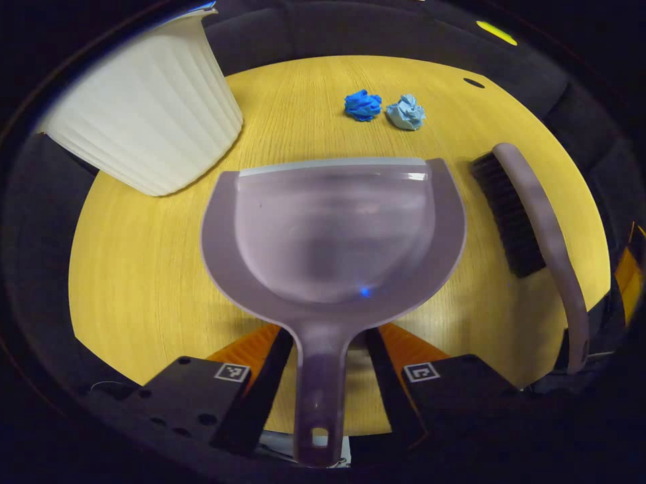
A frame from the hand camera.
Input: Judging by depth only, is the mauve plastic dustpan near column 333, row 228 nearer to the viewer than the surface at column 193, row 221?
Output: Yes
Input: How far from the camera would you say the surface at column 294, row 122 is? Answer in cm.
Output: 23.6 cm
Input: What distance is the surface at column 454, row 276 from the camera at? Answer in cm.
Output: 16.0 cm
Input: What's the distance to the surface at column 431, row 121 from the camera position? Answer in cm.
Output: 21.8 cm
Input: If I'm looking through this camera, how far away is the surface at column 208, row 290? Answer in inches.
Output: 7.2 in
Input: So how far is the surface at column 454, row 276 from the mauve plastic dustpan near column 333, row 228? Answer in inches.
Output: 4.6 in
